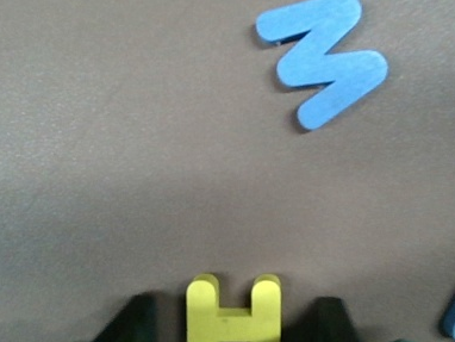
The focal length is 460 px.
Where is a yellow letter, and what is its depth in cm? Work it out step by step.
Pixel: (212, 324)
Endpoints: (187, 326), (280, 326)
Apparent size = 280 − 187 = 93 px
Actual size ≈ 2.9 cm
Distance = focal length × actual size ÷ apparent size = 460 × 2.9 ÷ 93 = 14.3 cm
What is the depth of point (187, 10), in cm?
14.6
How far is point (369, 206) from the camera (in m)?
0.150
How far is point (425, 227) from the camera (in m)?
0.150
